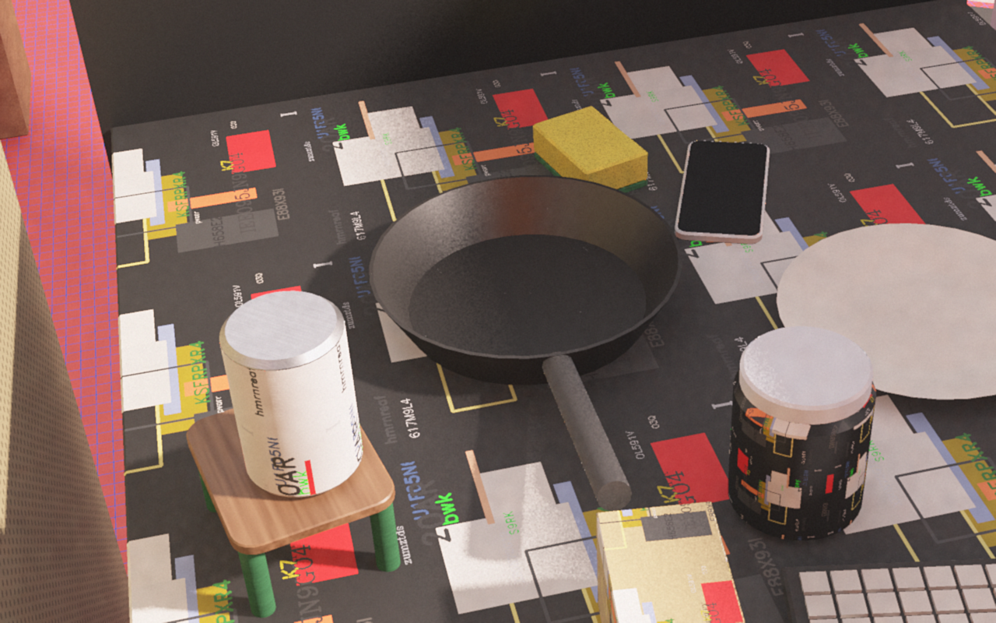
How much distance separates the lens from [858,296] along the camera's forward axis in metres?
1.17

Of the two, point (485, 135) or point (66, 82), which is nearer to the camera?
point (485, 135)

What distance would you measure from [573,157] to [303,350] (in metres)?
0.48

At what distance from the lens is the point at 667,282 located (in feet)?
3.79

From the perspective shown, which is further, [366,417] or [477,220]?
[477,220]

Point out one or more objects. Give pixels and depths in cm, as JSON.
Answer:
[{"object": "sponge", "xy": [590, 150], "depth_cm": 130.5}, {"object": "can", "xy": [292, 392], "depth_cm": 88.3}]

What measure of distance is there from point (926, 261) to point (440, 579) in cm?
48.8

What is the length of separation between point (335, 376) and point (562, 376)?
0.668ft

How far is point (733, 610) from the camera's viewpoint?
2.734ft

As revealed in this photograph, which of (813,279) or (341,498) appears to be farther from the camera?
(813,279)

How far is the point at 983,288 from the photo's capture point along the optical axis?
117.2 centimetres

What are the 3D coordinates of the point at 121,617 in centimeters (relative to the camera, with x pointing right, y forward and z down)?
(-42.0, 169.7, 34.2)

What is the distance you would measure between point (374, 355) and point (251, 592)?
0.863ft

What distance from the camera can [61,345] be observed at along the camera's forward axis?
2544 millimetres

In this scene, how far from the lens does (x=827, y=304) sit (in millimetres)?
1163

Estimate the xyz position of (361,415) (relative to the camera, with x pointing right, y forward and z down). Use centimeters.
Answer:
(-9.9, 109.9, 7.5)

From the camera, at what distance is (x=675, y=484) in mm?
1026

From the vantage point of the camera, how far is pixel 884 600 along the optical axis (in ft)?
3.00
